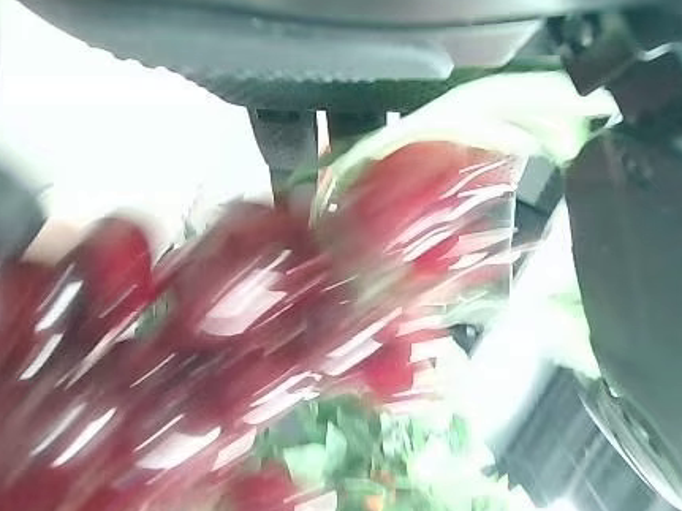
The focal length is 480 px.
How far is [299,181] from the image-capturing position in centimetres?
10.4

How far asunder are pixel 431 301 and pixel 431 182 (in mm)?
28

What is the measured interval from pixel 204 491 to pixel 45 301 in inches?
1.59

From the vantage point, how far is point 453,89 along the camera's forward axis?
0.285 feet

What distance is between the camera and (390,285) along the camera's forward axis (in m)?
0.101

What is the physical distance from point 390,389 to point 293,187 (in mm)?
48

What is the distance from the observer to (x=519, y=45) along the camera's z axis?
5.8 centimetres

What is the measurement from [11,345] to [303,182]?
0.056 m

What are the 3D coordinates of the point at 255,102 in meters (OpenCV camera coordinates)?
(-0.014, -0.026, 0.084)

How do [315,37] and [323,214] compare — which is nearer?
[315,37]

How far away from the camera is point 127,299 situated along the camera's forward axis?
0.276 ft

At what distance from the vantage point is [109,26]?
2.24 inches

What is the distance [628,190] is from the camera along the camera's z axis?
0.202 feet

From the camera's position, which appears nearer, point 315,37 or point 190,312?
point 315,37

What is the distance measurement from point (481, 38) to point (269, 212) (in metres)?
0.051

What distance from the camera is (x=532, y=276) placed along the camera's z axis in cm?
12.0

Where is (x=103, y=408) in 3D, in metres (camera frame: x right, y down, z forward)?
(-0.037, 0.024, 0.080)

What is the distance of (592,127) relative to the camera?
86 mm

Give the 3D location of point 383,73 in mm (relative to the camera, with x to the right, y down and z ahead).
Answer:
(6, -24, 64)
